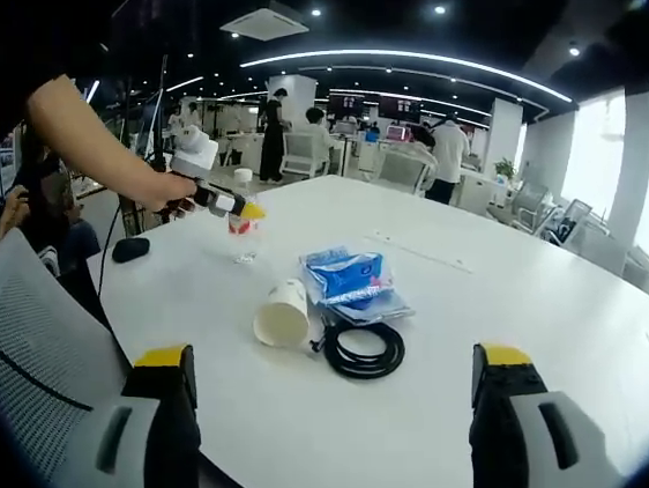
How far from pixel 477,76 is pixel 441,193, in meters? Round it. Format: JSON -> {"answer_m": 3.1}
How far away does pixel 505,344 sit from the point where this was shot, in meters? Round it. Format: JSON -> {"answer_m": 0.3}
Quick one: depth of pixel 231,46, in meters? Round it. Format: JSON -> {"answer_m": 3.2}
